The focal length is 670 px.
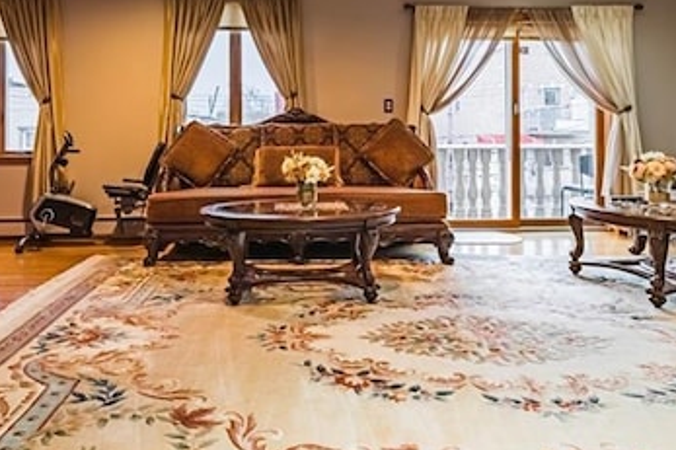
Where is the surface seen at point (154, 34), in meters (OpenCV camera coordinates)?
(-1.75, -1.83, 6.06)

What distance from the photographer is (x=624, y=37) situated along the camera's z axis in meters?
6.77

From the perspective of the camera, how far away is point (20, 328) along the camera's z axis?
3.21 m

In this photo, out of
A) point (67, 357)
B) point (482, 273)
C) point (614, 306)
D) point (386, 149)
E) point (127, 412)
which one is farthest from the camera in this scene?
point (386, 149)

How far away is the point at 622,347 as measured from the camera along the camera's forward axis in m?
3.16

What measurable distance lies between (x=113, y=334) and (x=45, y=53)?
3.81 metres

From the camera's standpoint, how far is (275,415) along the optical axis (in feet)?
7.61

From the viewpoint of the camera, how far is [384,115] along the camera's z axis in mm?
6570

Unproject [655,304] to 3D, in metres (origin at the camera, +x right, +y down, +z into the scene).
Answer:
(1.69, 0.41, 3.89)

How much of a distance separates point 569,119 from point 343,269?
4092mm

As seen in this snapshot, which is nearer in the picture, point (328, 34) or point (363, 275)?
point (363, 275)

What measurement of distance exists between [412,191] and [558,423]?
2.83m

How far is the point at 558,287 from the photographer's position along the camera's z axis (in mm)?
4285

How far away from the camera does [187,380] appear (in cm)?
261

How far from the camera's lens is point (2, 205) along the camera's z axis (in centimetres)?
601

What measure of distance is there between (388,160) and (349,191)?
27.1 inches

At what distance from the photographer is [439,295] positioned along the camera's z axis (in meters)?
4.02

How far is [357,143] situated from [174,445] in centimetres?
388

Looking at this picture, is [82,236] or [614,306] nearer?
[614,306]

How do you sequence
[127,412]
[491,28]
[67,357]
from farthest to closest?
[491,28] > [67,357] > [127,412]

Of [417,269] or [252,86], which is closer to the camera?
[417,269]

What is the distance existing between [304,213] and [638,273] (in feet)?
6.63

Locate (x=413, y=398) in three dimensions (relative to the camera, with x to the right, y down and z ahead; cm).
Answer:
(26, 61, 252)
